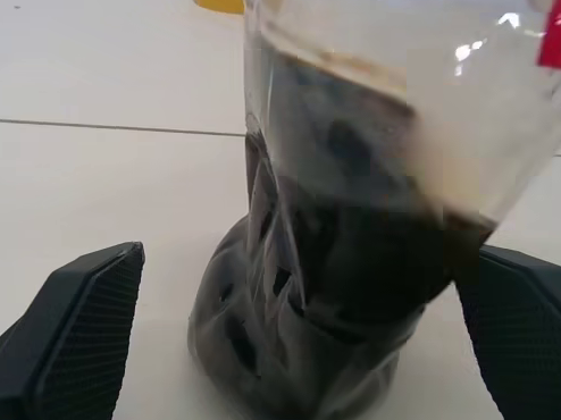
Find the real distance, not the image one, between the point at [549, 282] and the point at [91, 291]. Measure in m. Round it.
0.08 m
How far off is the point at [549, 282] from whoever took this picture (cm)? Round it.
8 cm
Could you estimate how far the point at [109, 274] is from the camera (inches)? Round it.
3 in
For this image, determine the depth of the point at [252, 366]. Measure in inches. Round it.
4 in
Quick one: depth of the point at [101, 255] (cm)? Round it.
9 cm
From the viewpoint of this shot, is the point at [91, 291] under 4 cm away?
Nope
